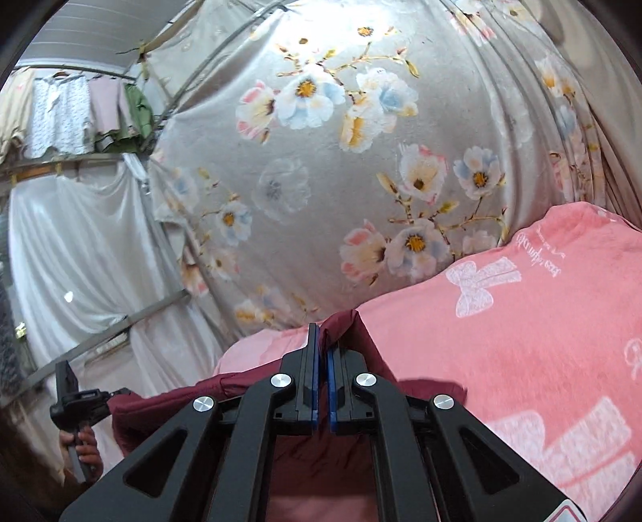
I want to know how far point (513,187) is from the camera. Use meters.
around 0.576 m
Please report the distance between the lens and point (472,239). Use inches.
around 28.1 in
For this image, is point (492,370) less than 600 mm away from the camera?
yes
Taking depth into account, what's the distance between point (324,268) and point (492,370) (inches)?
around 24.4 in
